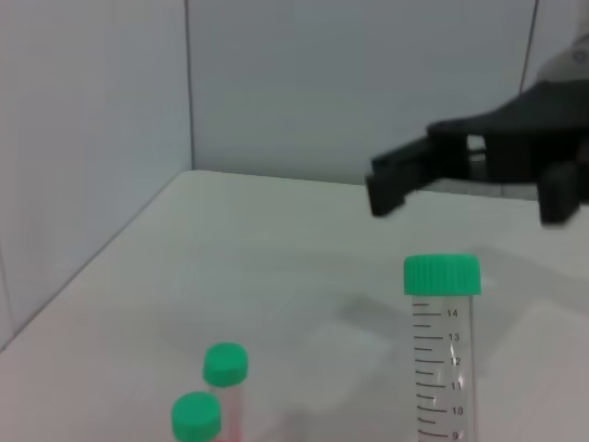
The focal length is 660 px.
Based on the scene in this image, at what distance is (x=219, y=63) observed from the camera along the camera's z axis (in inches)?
29.96

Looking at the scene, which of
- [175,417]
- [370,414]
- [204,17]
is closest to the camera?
[175,417]

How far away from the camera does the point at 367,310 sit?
0.547 meters

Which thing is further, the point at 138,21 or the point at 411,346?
the point at 138,21

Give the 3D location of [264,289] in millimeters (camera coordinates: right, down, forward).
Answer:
(-26, 59, 568)

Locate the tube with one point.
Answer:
[443,380]

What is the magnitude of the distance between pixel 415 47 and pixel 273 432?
45.7 centimetres

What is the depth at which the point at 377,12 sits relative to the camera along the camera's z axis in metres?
0.704

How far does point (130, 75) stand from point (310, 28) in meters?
0.210

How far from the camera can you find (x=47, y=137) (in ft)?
1.689

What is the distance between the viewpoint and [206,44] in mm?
754

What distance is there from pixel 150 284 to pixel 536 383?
316 millimetres

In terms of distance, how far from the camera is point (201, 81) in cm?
77.5

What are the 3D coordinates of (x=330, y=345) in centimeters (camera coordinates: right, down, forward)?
(2.7, 9.5, 50.3)

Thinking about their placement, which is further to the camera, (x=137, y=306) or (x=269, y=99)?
(x=269, y=99)

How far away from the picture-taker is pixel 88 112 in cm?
56.8

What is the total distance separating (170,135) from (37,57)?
0.262 m

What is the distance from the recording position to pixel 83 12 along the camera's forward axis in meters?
0.541
